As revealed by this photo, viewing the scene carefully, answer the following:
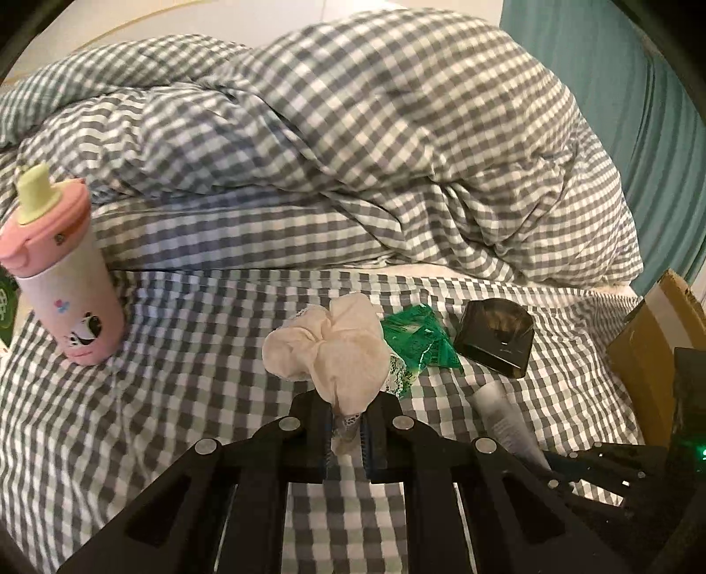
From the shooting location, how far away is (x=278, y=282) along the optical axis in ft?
0.790

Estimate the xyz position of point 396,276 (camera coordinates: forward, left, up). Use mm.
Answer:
(268, -53, 26)

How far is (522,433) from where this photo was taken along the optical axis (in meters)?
0.142

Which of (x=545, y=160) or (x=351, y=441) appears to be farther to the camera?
(x=545, y=160)

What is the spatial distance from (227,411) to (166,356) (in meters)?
0.070

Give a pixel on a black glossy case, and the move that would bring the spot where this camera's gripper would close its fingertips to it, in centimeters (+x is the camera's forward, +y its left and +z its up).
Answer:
(494, 338), offset (6.3, -12.2, 0.6)

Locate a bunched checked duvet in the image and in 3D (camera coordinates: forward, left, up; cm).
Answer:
[353,133], at (17.8, -0.9, 12.9)

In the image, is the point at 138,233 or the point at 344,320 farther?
the point at 138,233

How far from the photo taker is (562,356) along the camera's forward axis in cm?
22.2

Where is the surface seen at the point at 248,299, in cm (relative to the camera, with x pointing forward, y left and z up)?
(22.3, 8.0, 0.2)

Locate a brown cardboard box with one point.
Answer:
(652, 349)

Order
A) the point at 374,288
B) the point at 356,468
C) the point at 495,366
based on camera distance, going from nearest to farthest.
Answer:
the point at 356,468
the point at 495,366
the point at 374,288

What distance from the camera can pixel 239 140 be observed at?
0.165 metres

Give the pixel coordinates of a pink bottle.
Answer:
[66,273]

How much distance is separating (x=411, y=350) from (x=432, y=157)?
172 millimetres

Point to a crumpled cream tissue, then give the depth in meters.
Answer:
(329,342), 0.101 meters

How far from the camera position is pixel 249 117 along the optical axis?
0.519 feet

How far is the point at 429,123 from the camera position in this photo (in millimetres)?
191

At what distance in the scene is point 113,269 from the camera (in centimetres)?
19.6

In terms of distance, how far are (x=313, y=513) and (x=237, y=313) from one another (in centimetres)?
15.9

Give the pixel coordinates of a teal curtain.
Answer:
[618,88]

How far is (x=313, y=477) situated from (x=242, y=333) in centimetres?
15.1

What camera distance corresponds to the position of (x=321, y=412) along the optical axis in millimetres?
85
